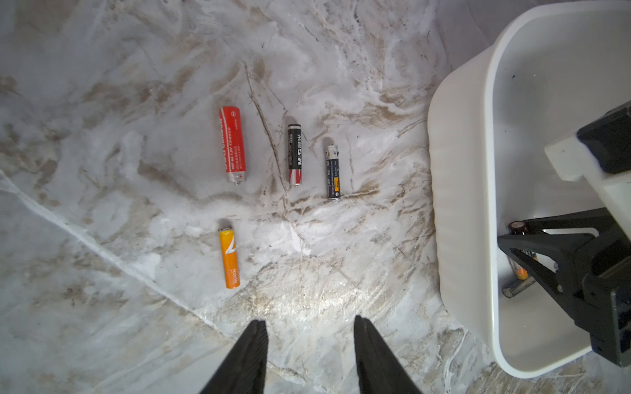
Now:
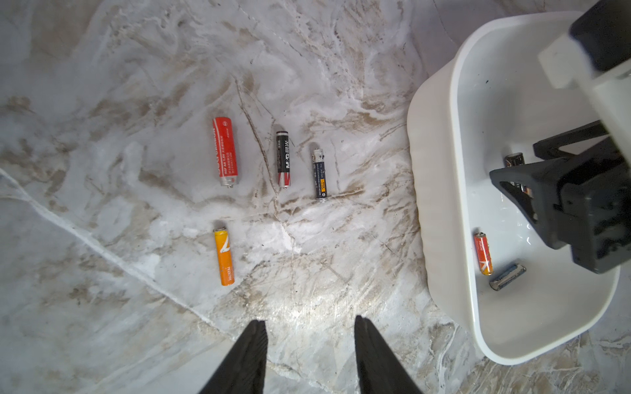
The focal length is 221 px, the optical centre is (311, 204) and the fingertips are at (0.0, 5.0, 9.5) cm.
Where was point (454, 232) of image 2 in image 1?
[477, 237]
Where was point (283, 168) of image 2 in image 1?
[295, 165]
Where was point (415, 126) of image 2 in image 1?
[436, 123]
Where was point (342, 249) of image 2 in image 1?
[353, 251]
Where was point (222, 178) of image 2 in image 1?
[229, 173]
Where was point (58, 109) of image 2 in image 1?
[48, 92]
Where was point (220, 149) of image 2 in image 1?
[227, 142]
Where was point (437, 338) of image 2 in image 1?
[446, 343]
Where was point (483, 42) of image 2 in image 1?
[522, 32]
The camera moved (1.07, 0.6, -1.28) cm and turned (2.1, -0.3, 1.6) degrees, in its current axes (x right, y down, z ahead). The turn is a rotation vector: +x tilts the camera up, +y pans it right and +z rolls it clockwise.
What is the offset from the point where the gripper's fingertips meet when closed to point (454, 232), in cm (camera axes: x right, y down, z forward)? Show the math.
In image 1: (477, 237)
Lens distortion: small
Corrected for the turn = (477, 237) rotated by (-2.1, 0.3, -1.6) degrees = (481, 241)
Disparity in x = 481 - 454 = 27 px
Pixels from centre = 481 - 311 = 170 px
Depth = (focal length × move right - pixels from centre × move ahead) / disparity = (221 × 1.07 - 170 × (-1.28)) / 27 = (236.47 - (-217.6)) / 27 = 454.07 / 27 = 16.8 cm
Right of the camera = (x - centre x) × depth / focal length = (454 - 311) × 16.8 / 221 = 10.9 cm
Down from the camera = (y - centre y) × depth / focal length = (232 - 204) × 16.8 / 221 = 2.1 cm
From the fingertips = (right, down, depth) - fingertips = (10.9, 2.1, 16.8) - (0.0, 5.0, 9.5) = (10.9, -2.9, 7.3) cm
Between the fingers? no
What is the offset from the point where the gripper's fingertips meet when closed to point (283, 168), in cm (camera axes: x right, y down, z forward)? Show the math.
In image 1: (295, 165)
Lens distortion: small
Corrected for the turn = (295, 165) rotated by (-2.1, 0.3, -1.6) degrees = (295, 174)
Disparity in x = 295 - 283 = 12 px
Pixels from centre = 295 - 311 = -16 px
Depth = (focal length × move right - pixels from centre × move ahead) / disparity = (221 × 1.07 - (-16) × (-1.28)) / 12 = (236.47 - 20.48) / 12 = 215.99 / 12 = 18.0 cm
Right of the camera = (x - centre x) × depth / focal length = (283 - 311) × 18.0 / 221 = -2.3 cm
Down from the camera = (y - centre y) × depth / focal length = (168 - 204) × 18.0 / 221 = -2.9 cm
From the fingertips = (right, down, depth) - fingertips = (-2.3, -2.9, 18.0) - (0.0, 5.0, 9.5) = (-2.3, -7.9, 8.5) cm
Between the fingers? no
